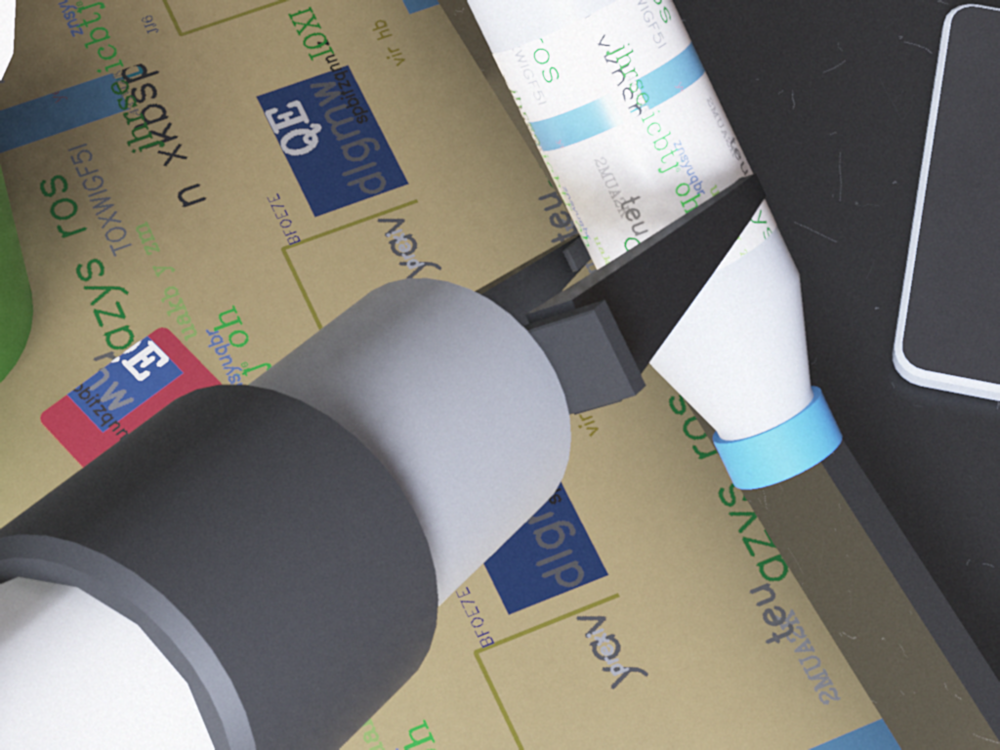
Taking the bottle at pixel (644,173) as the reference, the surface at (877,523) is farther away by 149 mm.
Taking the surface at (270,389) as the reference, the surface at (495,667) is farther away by 331 mm.
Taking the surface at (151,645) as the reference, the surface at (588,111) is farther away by 175 mm.
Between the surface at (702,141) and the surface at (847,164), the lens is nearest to the surface at (702,141).
